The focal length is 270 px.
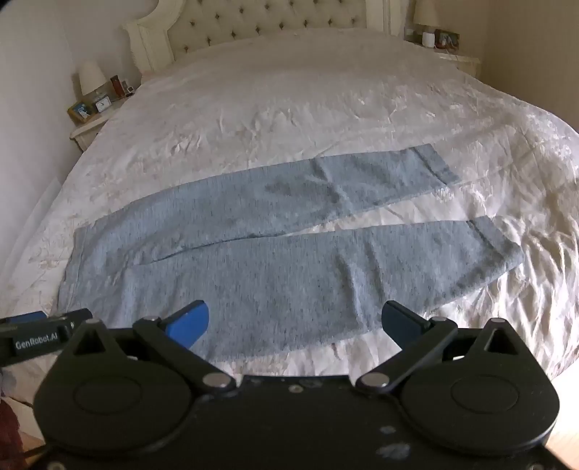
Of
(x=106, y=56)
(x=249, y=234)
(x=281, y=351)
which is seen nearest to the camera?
(x=281, y=351)

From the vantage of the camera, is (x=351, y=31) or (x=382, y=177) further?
(x=351, y=31)

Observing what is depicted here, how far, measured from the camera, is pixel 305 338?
0.34 metres

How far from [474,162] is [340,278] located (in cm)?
44.1

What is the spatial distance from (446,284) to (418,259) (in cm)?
6.0

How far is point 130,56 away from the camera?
1371 millimetres

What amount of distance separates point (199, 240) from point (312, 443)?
45.0 cm

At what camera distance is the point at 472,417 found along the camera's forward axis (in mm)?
39

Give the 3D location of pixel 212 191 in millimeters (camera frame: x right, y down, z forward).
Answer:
(-172, -110, 547)

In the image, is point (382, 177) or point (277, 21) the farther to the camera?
point (277, 21)

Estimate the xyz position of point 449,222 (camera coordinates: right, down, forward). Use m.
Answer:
(0.276, -0.038, 0.428)

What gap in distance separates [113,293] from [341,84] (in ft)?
3.01

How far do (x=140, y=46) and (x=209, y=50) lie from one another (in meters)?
0.56

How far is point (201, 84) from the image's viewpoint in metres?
1.04

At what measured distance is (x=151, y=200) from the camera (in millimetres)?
557

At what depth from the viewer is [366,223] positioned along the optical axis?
1.460 ft

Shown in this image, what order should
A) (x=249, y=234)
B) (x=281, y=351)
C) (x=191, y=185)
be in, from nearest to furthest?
(x=281, y=351) → (x=249, y=234) → (x=191, y=185)

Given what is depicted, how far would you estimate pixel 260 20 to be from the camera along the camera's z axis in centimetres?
133.5

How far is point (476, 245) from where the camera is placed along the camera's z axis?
389mm

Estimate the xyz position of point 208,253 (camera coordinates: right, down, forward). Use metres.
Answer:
(-0.146, 0.017, 0.445)

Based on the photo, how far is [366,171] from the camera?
0.52 meters

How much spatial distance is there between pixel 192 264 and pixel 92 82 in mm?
1975

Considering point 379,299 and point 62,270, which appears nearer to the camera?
point 379,299
